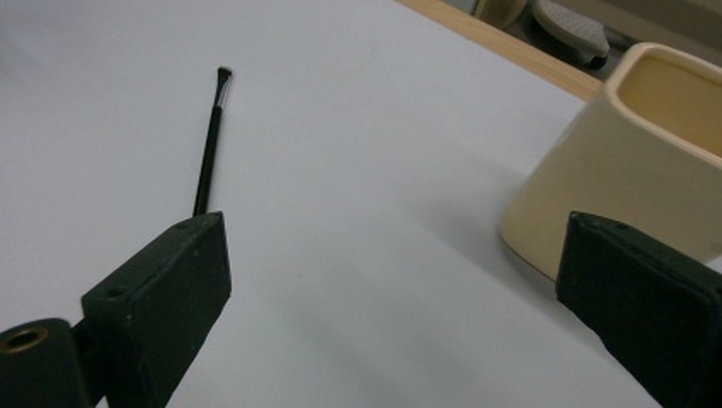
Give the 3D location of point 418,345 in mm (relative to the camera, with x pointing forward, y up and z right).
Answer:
(186, -72, 29)

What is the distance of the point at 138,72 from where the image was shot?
281mm

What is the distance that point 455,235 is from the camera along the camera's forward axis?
0.230 meters

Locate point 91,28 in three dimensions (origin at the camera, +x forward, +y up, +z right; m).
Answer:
(0.306, 0.146, -0.224)

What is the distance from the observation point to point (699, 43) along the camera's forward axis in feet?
3.402

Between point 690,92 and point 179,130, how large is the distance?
297 mm

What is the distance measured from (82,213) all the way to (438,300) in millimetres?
203

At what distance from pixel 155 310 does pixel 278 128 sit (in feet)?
0.709

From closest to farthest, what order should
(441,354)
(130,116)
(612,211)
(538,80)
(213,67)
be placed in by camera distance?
(612,211) < (441,354) < (130,116) < (213,67) < (538,80)

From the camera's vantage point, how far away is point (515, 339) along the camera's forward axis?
0.195 m

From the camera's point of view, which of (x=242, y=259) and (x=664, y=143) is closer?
(x=664, y=143)

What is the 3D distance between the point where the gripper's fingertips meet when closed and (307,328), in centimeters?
9.7

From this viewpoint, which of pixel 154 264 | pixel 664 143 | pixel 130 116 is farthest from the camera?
pixel 130 116

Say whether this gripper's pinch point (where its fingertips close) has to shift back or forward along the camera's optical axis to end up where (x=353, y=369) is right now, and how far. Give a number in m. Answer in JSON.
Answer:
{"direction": "forward", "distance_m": 0.063}

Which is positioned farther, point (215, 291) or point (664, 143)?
point (664, 143)

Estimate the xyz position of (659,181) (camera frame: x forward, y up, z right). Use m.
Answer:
(0.145, 0.009, 0.118)

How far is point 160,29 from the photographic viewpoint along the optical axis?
318 mm

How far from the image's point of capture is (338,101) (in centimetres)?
29.3

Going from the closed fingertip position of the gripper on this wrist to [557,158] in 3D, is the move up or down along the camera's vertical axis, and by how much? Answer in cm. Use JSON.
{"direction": "up", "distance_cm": 2.8}

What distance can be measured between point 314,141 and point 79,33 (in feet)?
0.727

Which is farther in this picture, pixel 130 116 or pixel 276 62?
pixel 276 62

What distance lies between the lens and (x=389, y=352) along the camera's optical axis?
182mm

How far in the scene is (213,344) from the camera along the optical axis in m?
0.172

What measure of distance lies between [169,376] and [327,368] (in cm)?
11.8

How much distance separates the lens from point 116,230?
0.660 feet

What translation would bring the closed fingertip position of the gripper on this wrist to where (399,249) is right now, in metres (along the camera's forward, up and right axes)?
(0.106, -0.020, 0.014)

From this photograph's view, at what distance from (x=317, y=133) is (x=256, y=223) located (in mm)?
87
